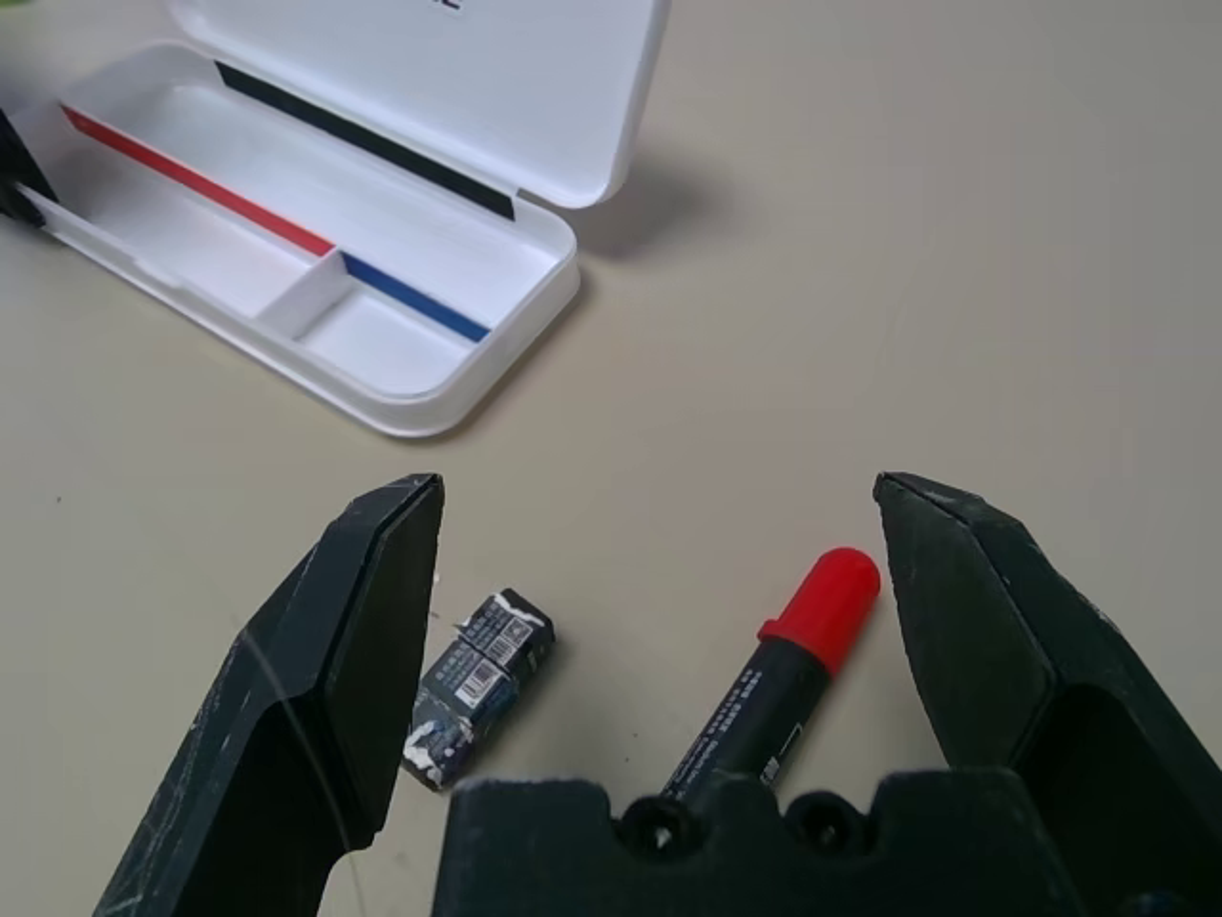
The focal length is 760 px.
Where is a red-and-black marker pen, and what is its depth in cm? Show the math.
Location: (757, 725)
Edges: (746, 664), (815, 706)
Size in the image = √((815 - 746)² + (706 - 664)²) = 81 px
True size ≈ 1.7 cm
Distance = focal length × true size / size in the image = 760 × 1.7 / 81 = 16.0 cm
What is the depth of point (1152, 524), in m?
0.198
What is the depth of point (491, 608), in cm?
17.4
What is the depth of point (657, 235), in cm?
25.3
